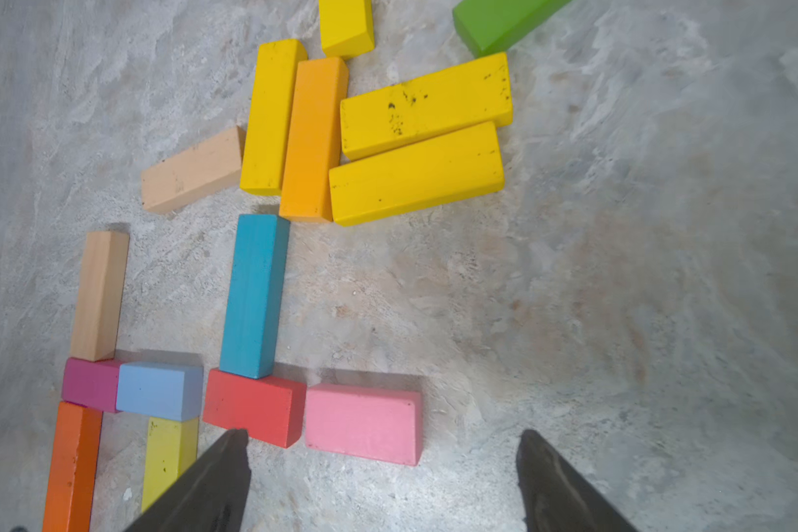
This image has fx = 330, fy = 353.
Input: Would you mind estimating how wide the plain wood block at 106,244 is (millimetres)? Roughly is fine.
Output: 32 mm
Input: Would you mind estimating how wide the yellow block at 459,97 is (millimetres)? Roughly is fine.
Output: 32 mm
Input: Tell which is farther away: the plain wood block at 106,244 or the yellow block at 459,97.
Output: the plain wood block
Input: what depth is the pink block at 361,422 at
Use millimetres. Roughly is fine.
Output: 166 mm
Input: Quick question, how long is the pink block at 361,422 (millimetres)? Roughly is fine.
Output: 62 mm
